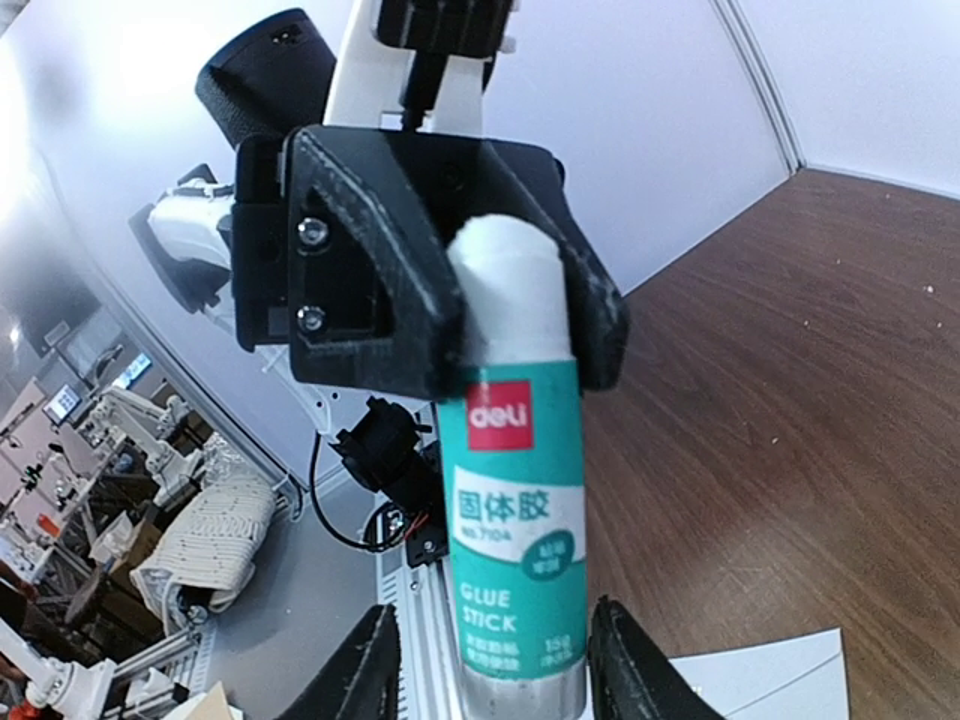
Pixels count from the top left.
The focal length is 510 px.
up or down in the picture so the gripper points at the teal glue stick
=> up
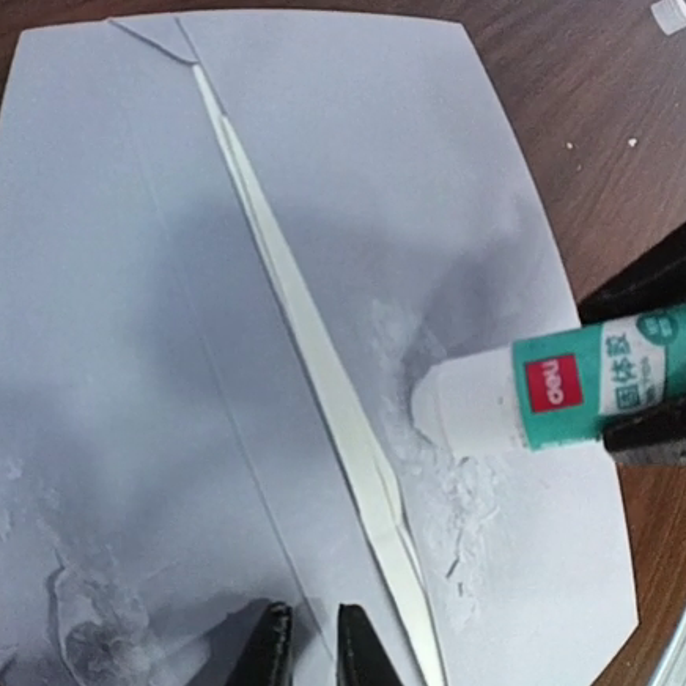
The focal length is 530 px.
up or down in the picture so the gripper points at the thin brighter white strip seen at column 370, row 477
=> up
